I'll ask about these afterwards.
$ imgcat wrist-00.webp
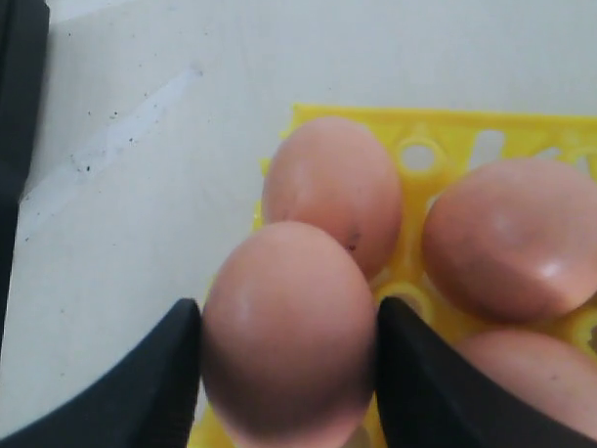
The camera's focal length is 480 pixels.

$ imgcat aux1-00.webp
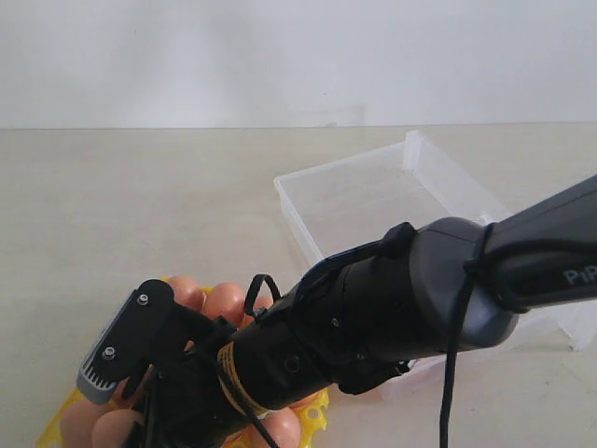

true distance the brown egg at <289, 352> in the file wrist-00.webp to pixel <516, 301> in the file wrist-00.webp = 5.6 centimeters
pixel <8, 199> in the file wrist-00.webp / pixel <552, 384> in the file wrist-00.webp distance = 22.8 centimeters
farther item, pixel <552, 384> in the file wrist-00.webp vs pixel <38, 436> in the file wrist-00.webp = pixel <552, 384> in the file wrist-00.webp
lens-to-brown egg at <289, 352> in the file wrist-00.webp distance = 9.4 centimeters
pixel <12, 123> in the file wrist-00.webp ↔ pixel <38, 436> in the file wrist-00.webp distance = 19.8 centimeters
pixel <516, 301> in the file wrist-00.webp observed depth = 11.4 centimeters
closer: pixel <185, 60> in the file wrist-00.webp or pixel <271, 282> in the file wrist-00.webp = pixel <271, 282> in the file wrist-00.webp
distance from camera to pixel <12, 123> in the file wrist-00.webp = 22.2 centimeters
